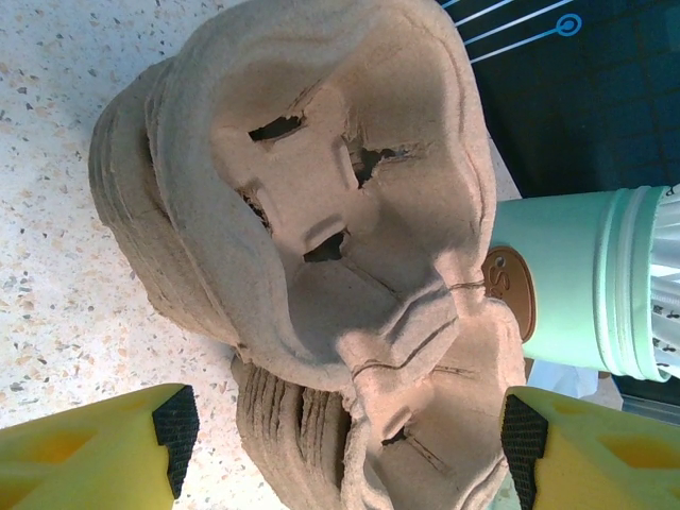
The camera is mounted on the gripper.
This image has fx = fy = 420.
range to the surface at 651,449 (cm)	6.7
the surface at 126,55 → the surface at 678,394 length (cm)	92.8
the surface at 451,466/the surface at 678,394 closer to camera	surface at 451,466
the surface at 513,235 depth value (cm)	23.8
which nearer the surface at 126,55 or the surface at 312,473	surface at 312,473
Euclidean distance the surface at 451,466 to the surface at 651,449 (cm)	14.1
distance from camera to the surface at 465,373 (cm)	19.3
